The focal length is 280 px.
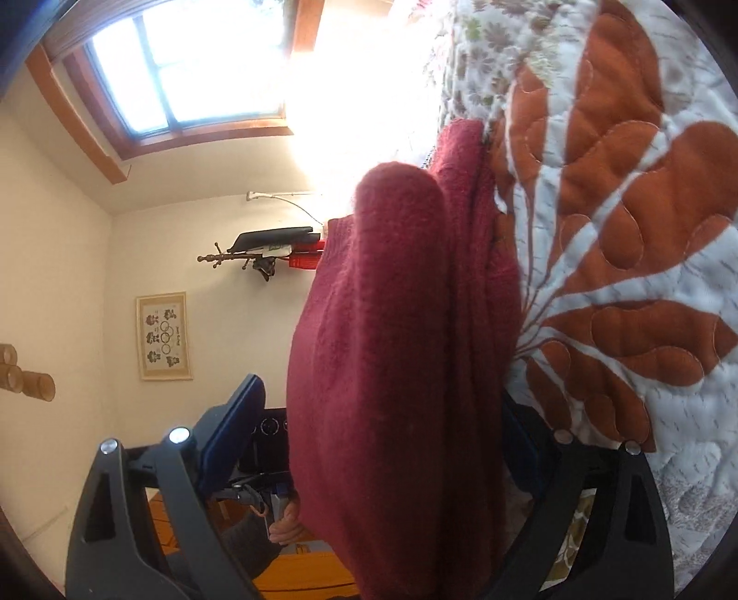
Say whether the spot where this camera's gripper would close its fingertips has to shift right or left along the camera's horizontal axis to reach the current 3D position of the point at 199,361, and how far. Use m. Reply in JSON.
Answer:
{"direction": "left", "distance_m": 1.548}

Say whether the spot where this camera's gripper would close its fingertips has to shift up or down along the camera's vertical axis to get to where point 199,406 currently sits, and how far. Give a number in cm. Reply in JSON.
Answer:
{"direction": "down", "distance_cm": 86.8}

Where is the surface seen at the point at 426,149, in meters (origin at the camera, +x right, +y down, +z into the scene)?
(0.145, -0.392, 0.617)

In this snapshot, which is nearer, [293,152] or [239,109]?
[239,109]

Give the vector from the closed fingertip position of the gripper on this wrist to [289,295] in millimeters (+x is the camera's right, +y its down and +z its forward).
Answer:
(-751, -151, 2503)

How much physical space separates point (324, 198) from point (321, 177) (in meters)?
0.29

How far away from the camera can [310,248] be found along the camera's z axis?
7.938 ft

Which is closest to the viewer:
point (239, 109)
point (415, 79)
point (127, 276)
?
point (415, 79)

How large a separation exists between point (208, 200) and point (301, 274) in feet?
4.35

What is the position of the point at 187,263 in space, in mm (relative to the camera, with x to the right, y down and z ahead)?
(-1762, -427, 2338)

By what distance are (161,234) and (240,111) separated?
149.2cm

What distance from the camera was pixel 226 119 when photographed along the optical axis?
1.71 metres

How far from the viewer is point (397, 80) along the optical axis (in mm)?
707

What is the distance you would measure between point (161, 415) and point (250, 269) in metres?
1.69

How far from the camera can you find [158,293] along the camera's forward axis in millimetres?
2197

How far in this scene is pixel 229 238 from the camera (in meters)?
2.51

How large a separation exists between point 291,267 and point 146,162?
5.775 feet

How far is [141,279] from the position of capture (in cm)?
215.1

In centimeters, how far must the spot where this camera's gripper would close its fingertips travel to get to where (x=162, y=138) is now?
264.8

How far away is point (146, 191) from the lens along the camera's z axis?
2016 millimetres

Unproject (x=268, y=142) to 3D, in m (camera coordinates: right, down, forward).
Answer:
(-0.830, -1.365, 1.967)

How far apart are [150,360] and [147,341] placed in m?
0.18

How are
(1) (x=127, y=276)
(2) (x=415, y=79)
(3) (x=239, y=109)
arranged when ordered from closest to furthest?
(2) (x=415, y=79) < (3) (x=239, y=109) < (1) (x=127, y=276)

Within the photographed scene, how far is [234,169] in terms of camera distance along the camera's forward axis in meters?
2.19

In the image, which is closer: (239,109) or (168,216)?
(239,109)

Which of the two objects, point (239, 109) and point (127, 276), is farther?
point (127, 276)

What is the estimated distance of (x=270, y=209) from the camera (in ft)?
8.67
